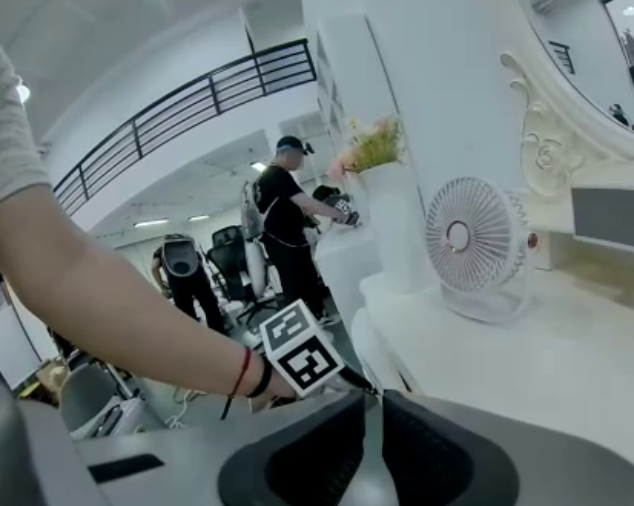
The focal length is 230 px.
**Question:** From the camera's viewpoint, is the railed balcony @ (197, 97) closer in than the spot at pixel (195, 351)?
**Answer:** no

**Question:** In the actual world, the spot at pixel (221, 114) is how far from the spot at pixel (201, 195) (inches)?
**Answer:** Measured in 3D, the distance from the spot at pixel (221, 114) to the spot at pixel (201, 195) is 66.9 inches.

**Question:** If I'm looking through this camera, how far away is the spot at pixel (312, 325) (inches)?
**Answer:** From the lens, the spot at pixel (312, 325) is about 9.7 inches away.

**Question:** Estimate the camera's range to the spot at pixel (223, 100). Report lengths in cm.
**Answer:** Along the camera's viewing axis, the spot at pixel (223, 100) is 322.9 centimeters out.

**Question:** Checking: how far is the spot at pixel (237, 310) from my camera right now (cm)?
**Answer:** In this image, the depth of the spot at pixel (237, 310) is roughly 310.5 centimeters.

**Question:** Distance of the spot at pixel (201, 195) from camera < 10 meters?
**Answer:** yes

